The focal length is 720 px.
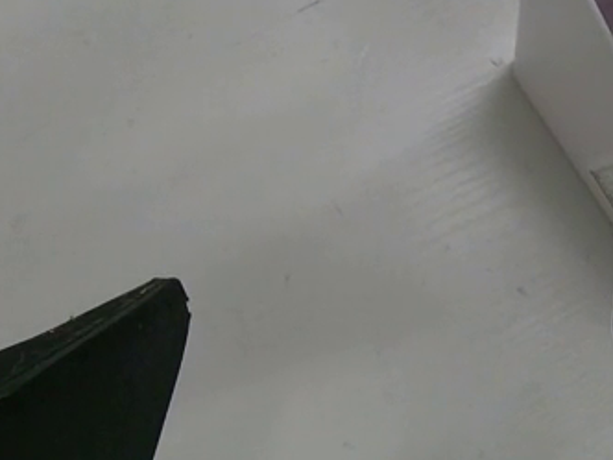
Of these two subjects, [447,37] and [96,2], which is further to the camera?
[96,2]

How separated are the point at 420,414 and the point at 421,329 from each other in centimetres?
3.3

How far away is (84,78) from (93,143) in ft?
0.09

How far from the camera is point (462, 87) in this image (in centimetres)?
28.9

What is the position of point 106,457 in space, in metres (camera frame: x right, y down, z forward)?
(-0.031, 0.036, 0.122)

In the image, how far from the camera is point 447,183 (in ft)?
0.94

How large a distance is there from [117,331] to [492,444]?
0.19 metres

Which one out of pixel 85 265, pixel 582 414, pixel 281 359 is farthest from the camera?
pixel 85 265

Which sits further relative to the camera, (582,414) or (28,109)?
(28,109)

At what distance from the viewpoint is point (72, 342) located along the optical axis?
0.374 feet

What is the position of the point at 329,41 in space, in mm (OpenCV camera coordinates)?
(10, -79, 303)

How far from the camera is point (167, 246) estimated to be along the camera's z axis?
30.6 cm

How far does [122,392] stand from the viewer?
12.8 centimetres

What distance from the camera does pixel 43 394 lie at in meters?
0.10

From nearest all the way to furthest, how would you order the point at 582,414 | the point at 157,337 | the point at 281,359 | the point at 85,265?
the point at 157,337 < the point at 582,414 < the point at 281,359 < the point at 85,265

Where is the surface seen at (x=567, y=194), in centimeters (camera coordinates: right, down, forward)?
(10.4, -1.4, 27.5)

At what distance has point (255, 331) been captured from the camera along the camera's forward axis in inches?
11.60

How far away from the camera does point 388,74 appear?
29.6cm

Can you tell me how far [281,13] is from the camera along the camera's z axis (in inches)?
12.13

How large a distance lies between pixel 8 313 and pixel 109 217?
56 mm

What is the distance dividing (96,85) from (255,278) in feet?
0.35

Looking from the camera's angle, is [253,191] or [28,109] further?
[28,109]

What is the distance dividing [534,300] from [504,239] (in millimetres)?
27
